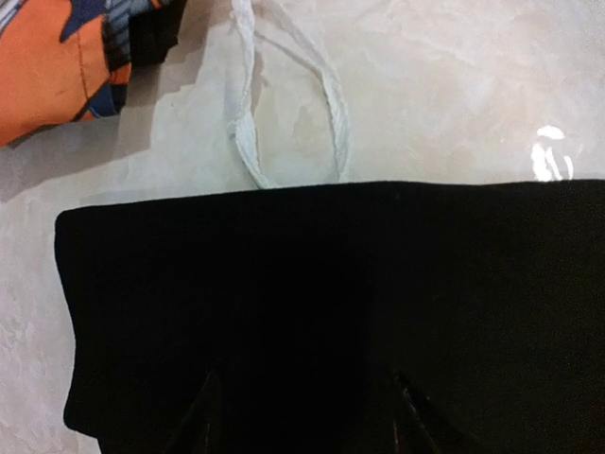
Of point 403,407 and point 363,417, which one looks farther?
point 363,417

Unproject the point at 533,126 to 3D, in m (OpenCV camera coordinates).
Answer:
(0.104, -0.043, 0.113)

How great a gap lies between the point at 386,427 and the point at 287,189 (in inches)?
3.76

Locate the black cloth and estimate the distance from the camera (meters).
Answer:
(331,285), 0.108 meters

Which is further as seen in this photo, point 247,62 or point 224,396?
point 247,62

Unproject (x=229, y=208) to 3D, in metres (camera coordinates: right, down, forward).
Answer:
(-0.025, -0.005, 0.113)

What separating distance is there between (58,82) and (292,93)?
0.094 meters

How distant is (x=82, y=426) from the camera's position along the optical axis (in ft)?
0.330

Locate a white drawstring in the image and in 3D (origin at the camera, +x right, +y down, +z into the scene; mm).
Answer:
(246, 138), at (-22, -34, 127)

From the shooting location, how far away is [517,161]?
113 millimetres

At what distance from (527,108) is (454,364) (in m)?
0.115

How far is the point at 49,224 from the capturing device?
0.441 feet

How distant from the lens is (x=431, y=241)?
107 millimetres

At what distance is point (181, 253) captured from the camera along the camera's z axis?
0.113 meters

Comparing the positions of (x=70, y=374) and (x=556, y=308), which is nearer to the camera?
(x=556, y=308)

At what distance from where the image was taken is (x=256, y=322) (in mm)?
109

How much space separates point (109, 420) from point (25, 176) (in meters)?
0.144

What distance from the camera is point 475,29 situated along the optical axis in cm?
12.2

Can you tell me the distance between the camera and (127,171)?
5.19 inches
